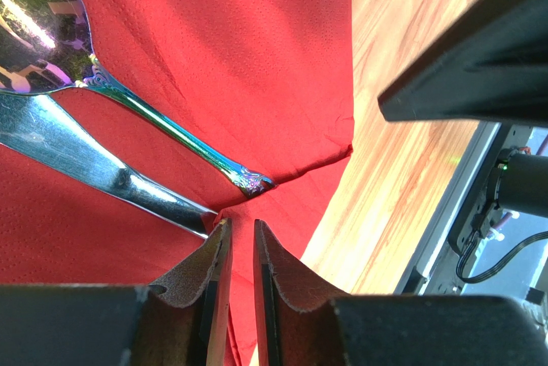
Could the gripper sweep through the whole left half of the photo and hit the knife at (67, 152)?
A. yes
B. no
A
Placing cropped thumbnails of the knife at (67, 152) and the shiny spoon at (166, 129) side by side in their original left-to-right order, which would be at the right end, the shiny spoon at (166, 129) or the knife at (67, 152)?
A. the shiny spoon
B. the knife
A
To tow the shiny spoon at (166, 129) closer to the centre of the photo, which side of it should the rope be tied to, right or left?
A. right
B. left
A
